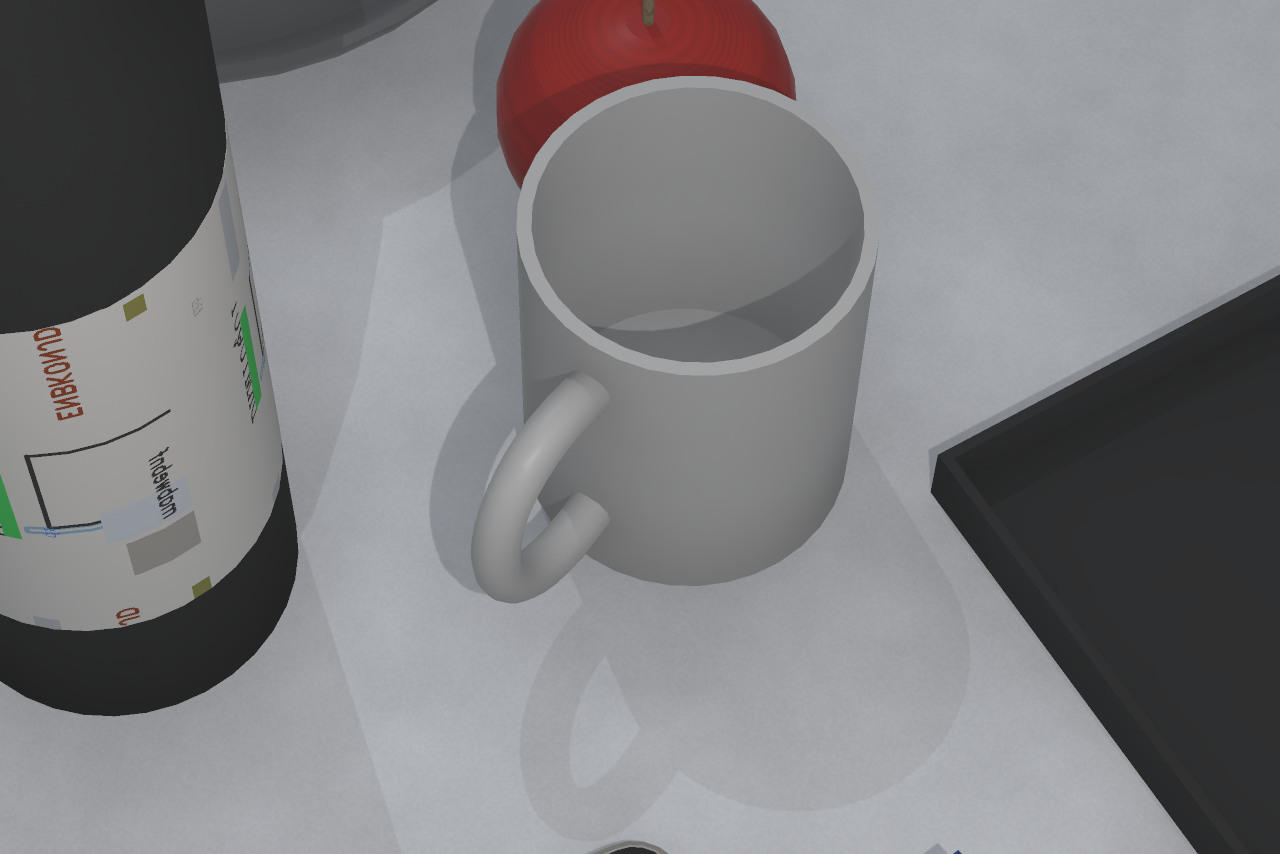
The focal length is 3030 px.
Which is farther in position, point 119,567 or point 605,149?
point 605,149

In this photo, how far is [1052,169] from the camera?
0.714 m

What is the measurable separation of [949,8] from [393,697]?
0.226m

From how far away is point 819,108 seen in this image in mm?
722

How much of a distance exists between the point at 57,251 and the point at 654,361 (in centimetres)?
13.3

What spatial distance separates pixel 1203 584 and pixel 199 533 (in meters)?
0.218

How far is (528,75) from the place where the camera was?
66.2 centimetres

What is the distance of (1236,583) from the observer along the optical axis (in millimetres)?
655

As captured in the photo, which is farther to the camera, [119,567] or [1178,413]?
[1178,413]

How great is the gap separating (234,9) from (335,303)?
86mm

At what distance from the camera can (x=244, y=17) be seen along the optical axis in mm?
728

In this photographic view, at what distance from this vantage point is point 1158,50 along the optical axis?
0.732 metres

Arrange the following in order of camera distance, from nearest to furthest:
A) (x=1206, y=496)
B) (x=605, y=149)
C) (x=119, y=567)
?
(x=119, y=567), (x=605, y=149), (x=1206, y=496)

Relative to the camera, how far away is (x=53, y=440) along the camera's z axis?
0.540m

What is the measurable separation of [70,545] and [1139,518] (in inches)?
9.25

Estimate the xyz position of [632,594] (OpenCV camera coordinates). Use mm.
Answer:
(-2, 36, 655)

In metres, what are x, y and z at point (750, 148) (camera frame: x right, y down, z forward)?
(0.023, -0.058, 0.631)

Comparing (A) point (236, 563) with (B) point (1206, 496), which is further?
(B) point (1206, 496)

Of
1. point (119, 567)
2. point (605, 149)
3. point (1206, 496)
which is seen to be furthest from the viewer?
point (1206, 496)

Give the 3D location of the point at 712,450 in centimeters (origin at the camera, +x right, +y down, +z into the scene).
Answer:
(1.5, 0.5, 60.6)

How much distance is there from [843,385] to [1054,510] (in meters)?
0.073

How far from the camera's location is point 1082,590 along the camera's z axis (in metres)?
0.653

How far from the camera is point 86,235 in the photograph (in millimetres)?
494
